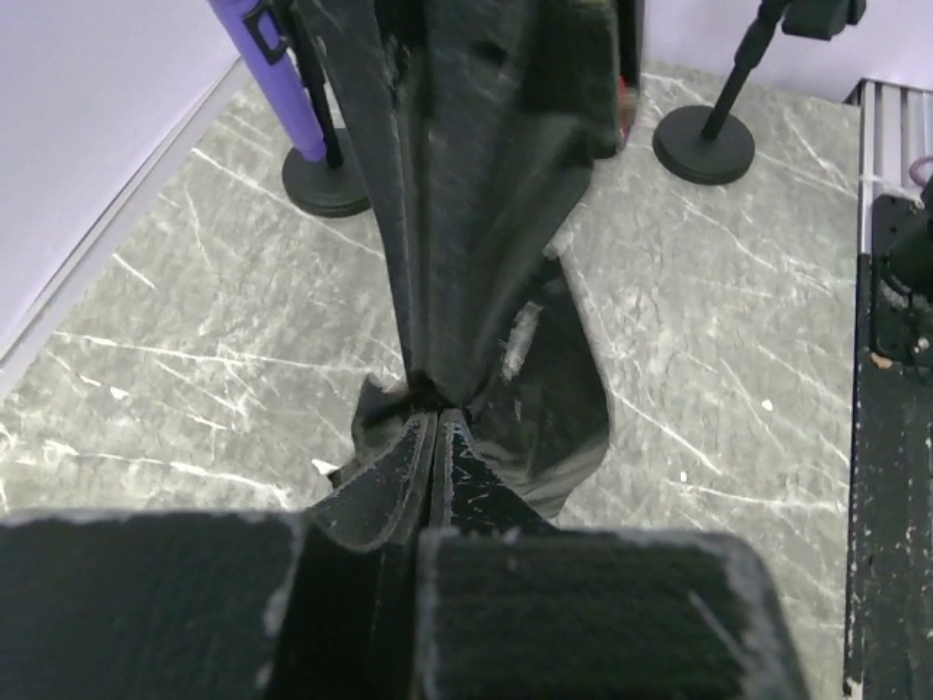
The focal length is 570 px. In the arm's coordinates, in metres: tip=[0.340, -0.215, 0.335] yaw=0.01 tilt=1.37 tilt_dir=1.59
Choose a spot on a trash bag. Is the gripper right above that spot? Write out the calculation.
Trash bag: pixel (481, 219)
Going straight down, the gripper lands at: (465, 576)
Gap right in the image ≈ 0.009 m
Gap up in the image ≈ 0.029 m
Image right, in the arm's axes = (cos(yaw), sin(yaw)) = (cos(0.01), sin(0.01)) = (1.000, 0.010)
Image up, in the arm's axes = (-sin(yaw), cos(yaw)) = (-0.010, 1.000)
Move = gap right × image right + gap up × image up = 0.009 × (1.000, 0.010) + 0.029 × (-0.010, 1.000) = (0.009, 0.029) m
New position = tip + move = (0.340, -0.215) + (0.009, 0.029) = (0.349, -0.186) m
Distance to move = √(0.009² + 0.029²) = 0.030 m
Lined up (within 0.02 m)? 0.030 ≥ 0.02, so no
